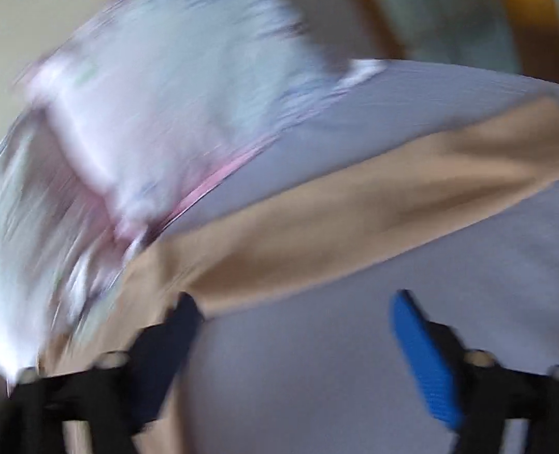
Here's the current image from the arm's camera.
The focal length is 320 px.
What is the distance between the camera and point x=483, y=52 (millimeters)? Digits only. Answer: 1022
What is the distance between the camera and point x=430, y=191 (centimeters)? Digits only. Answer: 25.2
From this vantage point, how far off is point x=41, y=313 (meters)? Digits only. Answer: 0.481
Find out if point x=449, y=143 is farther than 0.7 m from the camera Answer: no
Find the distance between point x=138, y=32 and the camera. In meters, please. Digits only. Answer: 0.393
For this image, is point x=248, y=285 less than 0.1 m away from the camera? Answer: no
